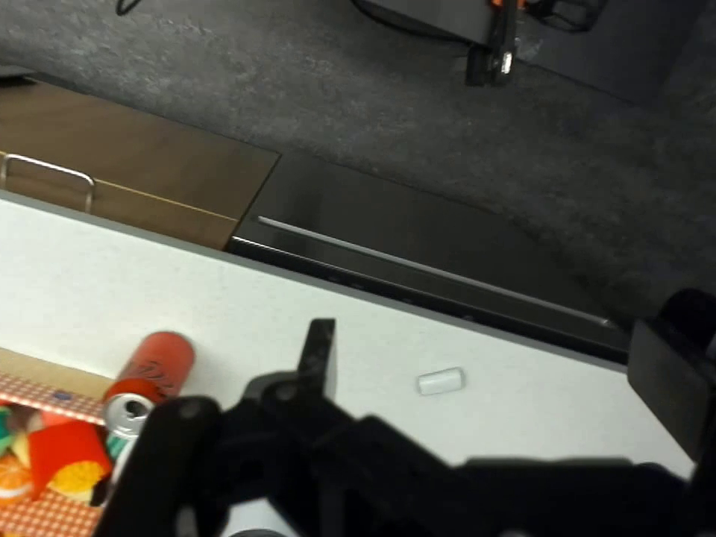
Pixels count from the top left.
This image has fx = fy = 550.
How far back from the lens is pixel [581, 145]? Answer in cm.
approximately 144.8cm

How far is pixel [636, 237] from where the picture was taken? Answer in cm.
approximately 154.9cm

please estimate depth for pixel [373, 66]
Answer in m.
approximately 1.371m

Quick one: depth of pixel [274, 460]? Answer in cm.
approximately 11.5cm

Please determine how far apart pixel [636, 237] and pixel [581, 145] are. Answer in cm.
approximately 32.9cm

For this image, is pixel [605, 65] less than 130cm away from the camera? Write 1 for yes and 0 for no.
1

